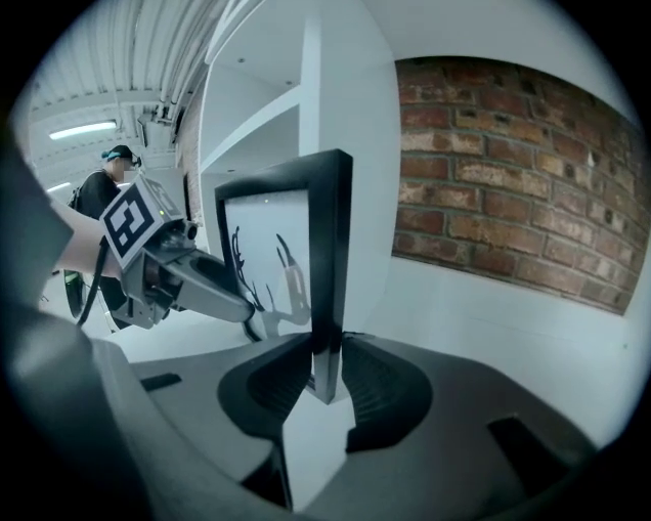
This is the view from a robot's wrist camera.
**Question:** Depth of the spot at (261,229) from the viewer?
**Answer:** The depth is 11.8 cm.

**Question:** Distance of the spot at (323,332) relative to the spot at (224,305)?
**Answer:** roughly 10.7 cm

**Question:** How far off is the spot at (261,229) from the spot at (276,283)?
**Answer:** About 4.5 cm apart.

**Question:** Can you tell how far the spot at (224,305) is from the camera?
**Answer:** 13.7 cm.

